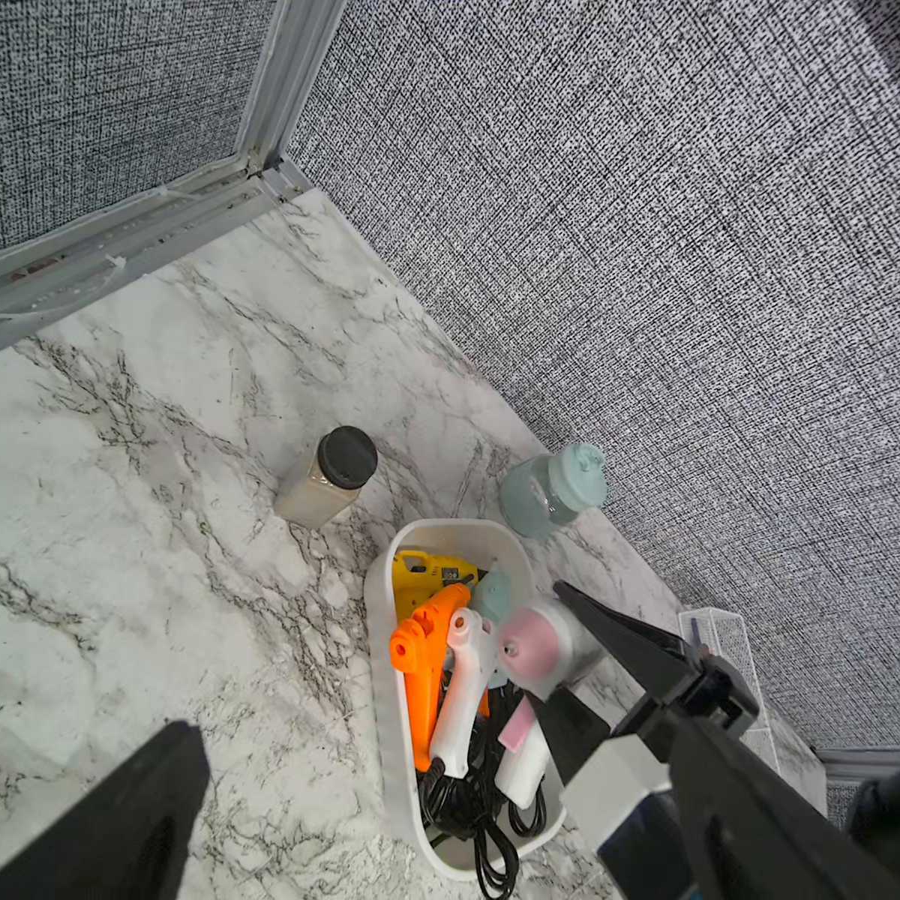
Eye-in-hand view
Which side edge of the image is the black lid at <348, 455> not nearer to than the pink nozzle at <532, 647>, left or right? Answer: right
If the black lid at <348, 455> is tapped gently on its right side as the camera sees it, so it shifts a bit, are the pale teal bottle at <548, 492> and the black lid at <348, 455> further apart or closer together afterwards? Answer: further apart
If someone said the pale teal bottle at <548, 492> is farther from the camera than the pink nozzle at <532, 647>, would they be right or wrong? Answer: right
